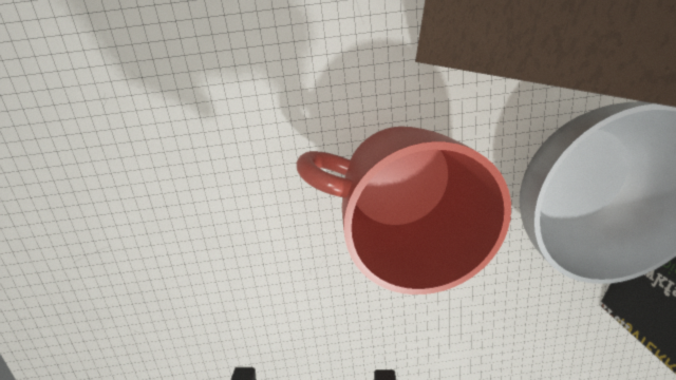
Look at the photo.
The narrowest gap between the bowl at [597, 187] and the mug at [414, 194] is 2.7 cm.
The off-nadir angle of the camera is 22°.
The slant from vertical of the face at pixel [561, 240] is 38°.
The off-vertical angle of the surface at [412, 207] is 90°.
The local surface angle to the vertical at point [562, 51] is 0°.
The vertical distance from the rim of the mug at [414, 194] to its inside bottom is 6.4 cm.
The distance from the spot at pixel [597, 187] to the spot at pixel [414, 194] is 12.7 cm.
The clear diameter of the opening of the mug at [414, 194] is 7.6 cm.
